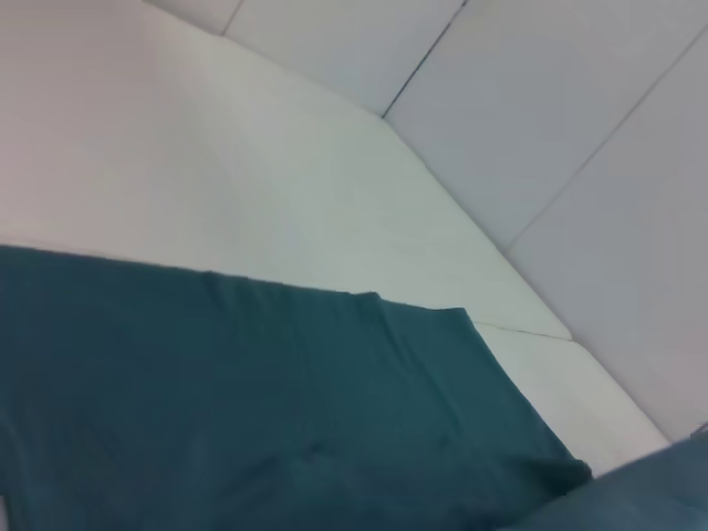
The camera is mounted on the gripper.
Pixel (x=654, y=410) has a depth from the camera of 918 mm.
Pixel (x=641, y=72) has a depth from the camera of 996 mm.
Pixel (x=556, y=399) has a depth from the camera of 758 mm.
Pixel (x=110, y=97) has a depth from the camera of 631 mm.
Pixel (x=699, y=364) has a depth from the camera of 890 mm.
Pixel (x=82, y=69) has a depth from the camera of 640 mm.
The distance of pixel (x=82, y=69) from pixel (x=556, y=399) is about 599 mm.
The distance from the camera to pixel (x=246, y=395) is 421 mm.
